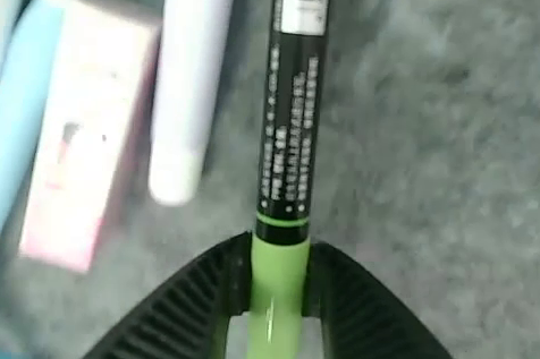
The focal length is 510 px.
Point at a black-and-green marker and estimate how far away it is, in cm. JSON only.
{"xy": [292, 92], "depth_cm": 10.3}
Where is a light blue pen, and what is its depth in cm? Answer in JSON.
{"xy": [8, 125], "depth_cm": 11.3}
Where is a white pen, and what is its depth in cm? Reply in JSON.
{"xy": [203, 36], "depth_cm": 10.4}
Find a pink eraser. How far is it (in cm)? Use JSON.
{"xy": [81, 125], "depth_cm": 10.7}
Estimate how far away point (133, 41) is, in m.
0.100
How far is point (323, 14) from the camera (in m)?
0.100
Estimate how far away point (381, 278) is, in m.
0.140
